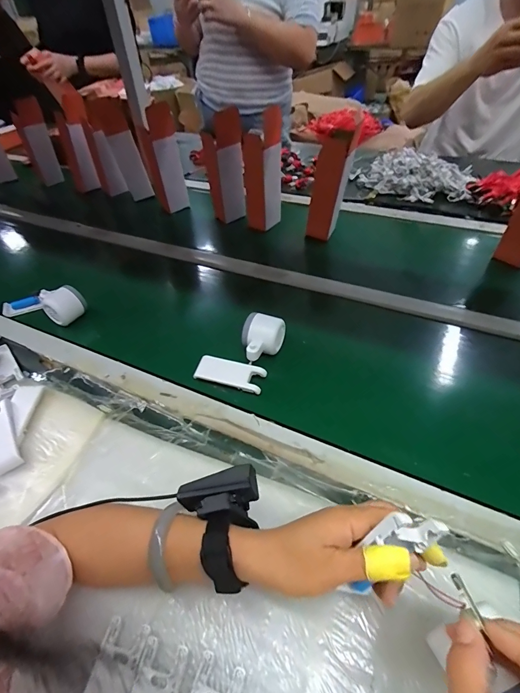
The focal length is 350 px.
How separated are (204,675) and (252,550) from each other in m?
0.129

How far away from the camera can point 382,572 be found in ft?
0.780

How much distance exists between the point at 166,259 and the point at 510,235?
0.702 meters

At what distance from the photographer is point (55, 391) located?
50.3cm

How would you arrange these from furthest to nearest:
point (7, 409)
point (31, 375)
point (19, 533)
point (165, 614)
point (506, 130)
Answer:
point (506, 130), point (31, 375), point (7, 409), point (165, 614), point (19, 533)

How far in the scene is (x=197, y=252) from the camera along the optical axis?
0.811m

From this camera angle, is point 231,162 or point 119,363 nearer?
point 119,363

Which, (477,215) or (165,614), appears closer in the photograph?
(165,614)

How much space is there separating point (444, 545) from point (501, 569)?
0.051 m

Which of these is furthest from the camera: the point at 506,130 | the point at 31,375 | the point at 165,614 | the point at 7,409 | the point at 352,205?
the point at 506,130

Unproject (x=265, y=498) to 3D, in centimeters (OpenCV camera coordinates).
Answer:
(0.6, 17.3, 39.0)

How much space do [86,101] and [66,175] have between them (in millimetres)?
313

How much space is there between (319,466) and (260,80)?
4.212 ft

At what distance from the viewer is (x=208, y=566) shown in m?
0.270

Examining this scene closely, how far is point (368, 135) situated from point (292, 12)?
2.212 ft

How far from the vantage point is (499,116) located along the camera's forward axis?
117.9cm

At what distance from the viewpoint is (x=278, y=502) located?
0.388 m

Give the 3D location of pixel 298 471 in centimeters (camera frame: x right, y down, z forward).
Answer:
(4.5, 15.1, 41.7)

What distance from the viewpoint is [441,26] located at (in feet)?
3.659

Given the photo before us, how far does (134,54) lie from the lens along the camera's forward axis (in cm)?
95.0

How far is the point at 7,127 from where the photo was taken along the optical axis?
1.505 metres

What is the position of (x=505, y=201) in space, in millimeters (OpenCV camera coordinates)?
(576, -339, 863)

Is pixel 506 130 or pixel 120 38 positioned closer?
pixel 120 38
